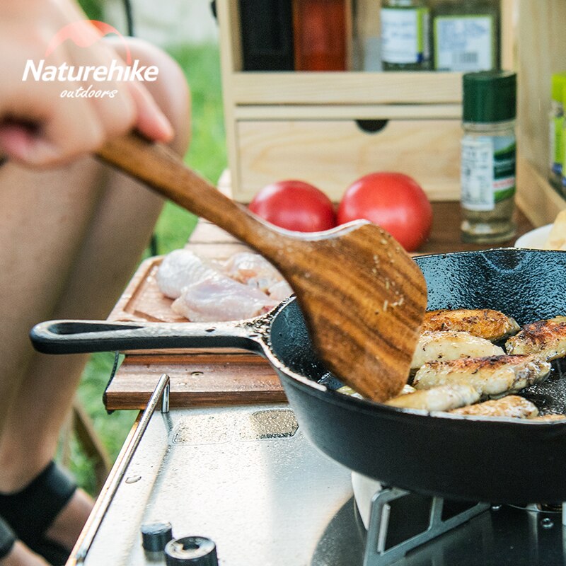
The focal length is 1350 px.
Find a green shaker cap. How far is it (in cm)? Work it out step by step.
Location: (489, 96)
Opposite edges: (463, 108), (516, 84)
Apparent size = √((516 - 463)² + (108 - 84)²) = 58 px
Actual size ≈ 4.7 cm
Distance from the camera = focal length · actual size / apparent size = 1350 · 4.7 / 58 = 109.4 cm
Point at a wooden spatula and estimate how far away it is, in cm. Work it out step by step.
Location: (319, 273)
Opposite edges: (124, 137), (412, 347)
Apparent size = √((412 - 124)² + (347 - 137)²) = 356 px
Actual size ≈ 20.1 cm
Distance from the camera = focal length · actual size / apparent size = 1350 · 20.1 / 356 = 76.2 cm
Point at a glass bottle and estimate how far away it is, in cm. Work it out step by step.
Location: (488, 157)
Opposite edges: (487, 242), (491, 71)
Apparent size = √((491 - 487)² + (242 - 71)²) = 171 px
Actual size ≈ 14.1 cm
Distance from the camera = focal length · actual size / apparent size = 1350 · 14.1 / 171 = 111.3 cm
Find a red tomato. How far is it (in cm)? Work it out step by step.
Location: (390, 206)
Opposite edges: (347, 189), (431, 224)
Apparent size = √((431 - 347)² + (224 - 189)²) = 91 px
Actual size ≈ 7.7 cm
Distance from the camera = focal length · actual size / apparent size = 1350 · 7.7 / 91 = 114.2 cm
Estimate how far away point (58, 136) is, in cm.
65.8
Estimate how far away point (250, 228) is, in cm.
72.7
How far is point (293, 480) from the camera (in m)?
0.810
